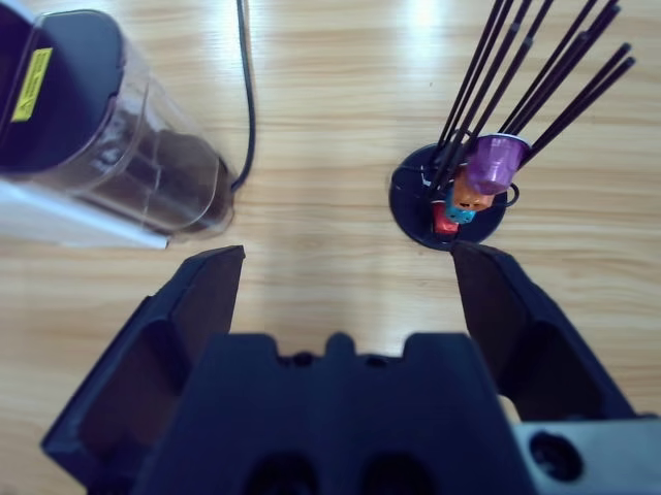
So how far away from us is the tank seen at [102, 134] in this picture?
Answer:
157 millimetres
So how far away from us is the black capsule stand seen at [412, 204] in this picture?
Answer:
302 millimetres
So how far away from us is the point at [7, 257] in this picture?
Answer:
332 millimetres
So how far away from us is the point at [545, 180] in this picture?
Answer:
304 millimetres
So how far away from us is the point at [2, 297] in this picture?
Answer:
324 millimetres
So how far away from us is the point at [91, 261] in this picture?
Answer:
324 millimetres
